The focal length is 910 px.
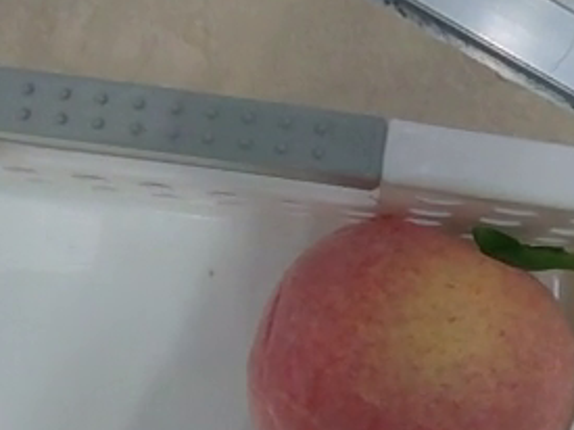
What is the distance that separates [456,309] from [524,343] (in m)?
0.015

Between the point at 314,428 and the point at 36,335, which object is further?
the point at 36,335

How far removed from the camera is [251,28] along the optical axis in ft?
0.808

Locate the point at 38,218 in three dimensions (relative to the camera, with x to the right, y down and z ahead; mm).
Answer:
(-63, 1, 242)

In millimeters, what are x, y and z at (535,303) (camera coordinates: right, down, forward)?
(49, 17, 174)

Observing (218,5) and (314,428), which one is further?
(218,5)

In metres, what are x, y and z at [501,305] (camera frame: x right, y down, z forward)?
(0.041, 0.017, 0.170)

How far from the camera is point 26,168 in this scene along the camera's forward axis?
205 millimetres

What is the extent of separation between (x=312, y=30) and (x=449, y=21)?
0.043m

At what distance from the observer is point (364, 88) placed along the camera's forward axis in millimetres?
244

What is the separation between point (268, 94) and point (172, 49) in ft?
0.092

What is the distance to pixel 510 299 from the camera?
0.562 feet

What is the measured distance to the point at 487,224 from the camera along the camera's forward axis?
0.182 m

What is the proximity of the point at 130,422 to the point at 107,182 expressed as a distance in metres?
0.064

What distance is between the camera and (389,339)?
0.169 m

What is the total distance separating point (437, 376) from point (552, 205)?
0.124 ft

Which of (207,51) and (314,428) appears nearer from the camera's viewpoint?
(314,428)

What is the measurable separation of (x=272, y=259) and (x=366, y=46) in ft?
0.204

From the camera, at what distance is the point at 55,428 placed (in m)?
0.238

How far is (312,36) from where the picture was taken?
0.806 ft

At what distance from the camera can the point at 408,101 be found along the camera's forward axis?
9.55 inches
